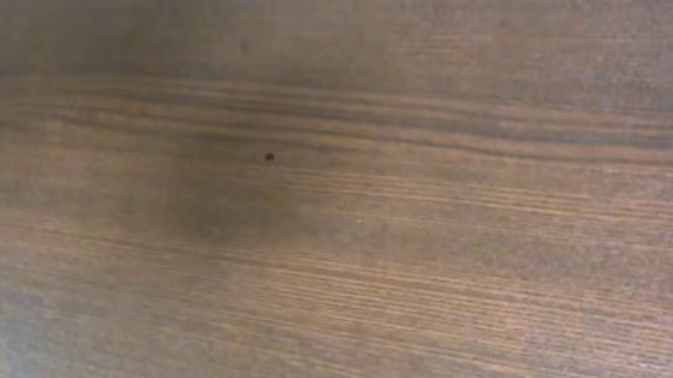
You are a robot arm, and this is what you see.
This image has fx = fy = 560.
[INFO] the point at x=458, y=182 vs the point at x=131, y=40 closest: the point at x=458, y=182
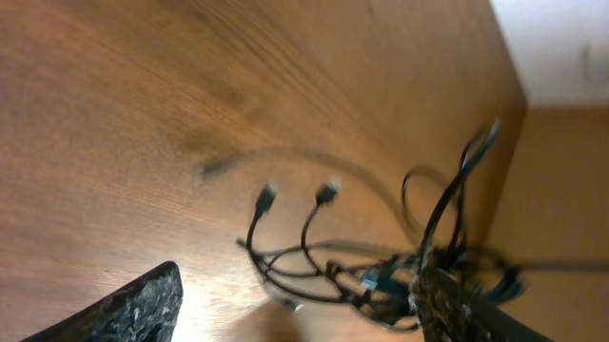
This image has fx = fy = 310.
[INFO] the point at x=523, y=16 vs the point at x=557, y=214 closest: the point at x=523, y=16
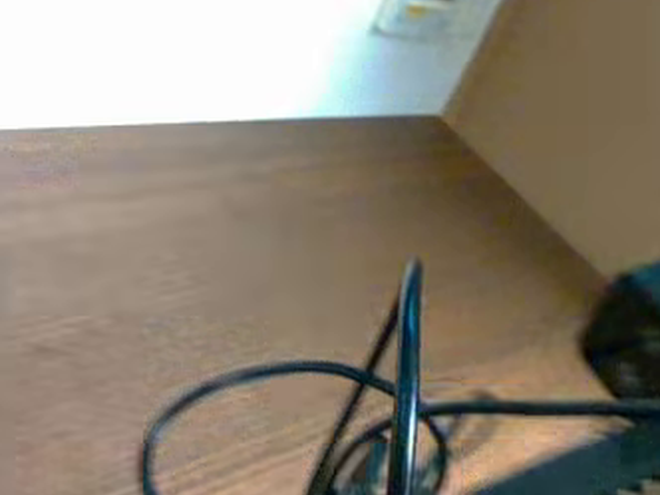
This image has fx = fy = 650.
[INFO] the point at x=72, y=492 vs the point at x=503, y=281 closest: the point at x=72, y=492
